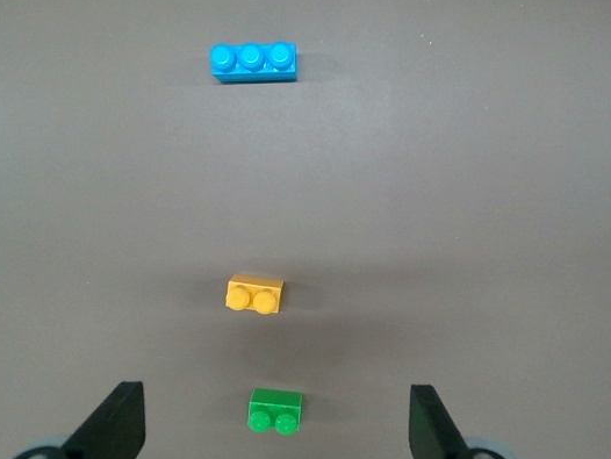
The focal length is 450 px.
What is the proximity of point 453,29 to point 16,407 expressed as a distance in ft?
2.394

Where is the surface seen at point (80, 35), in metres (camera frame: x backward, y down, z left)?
(-0.532, -0.232, 0.269)

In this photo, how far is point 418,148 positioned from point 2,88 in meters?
0.510

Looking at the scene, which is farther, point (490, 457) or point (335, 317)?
point (335, 317)

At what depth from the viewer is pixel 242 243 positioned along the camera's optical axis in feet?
1.837

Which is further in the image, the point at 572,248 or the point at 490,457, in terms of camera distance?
the point at 572,248

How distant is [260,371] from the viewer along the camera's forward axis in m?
0.580

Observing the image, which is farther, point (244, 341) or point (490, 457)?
point (244, 341)

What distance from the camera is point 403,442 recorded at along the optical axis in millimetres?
588

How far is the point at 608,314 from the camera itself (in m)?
0.561

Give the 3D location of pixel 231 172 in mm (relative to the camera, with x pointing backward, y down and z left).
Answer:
(-549, -70, 90)

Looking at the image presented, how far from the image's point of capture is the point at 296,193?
1.807ft

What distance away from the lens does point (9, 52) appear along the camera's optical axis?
53.6cm

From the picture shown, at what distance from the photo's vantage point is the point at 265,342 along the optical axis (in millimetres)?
575

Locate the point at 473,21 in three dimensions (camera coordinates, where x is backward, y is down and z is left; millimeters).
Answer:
(-522, -245, -197)

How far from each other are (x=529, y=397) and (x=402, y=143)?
36.6 centimetres

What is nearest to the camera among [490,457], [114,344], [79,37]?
[490,457]

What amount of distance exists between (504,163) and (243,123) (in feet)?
1.050

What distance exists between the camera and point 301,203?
0.552 meters

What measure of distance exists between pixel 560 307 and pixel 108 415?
577 mm

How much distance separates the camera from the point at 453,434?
0.117 m

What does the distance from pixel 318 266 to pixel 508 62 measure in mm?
333

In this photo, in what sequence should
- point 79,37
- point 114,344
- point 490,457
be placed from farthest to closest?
point 114,344, point 79,37, point 490,457
